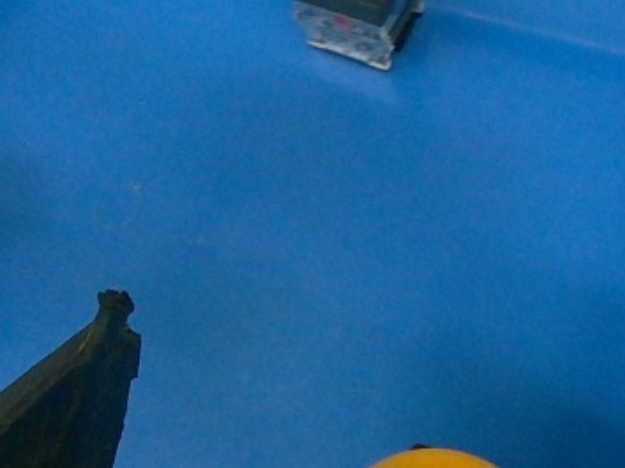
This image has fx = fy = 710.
Q: Looking at this photo, what's the depth of the point at (496, 98)?
(A) 0.398 metres
(B) 1.276 metres
(C) 0.712 metres
(D) 0.222 metres
A: D
Q: Range to the point at (572, 467)?
(A) 0.178 metres
(B) 0.460 metres
(C) 0.286 metres
A: A
Q: Report the depth value at the point at (456, 407).
(A) 0.050 metres
(B) 0.189 metres
(C) 0.026 metres
(D) 0.097 metres
A: B
Q: depth from camera for the point at (53, 290)
(A) 0.226 metres
(B) 0.439 metres
A: A
Q: From the point at (53, 290), how far is the point at (366, 212)?
(A) 0.099 metres
(B) 0.216 metres
(C) 0.046 metres
(D) 0.470 metres
A: A
Q: The point at (20, 306) — depth?
(A) 0.480 metres
(B) 0.226 metres
A: B
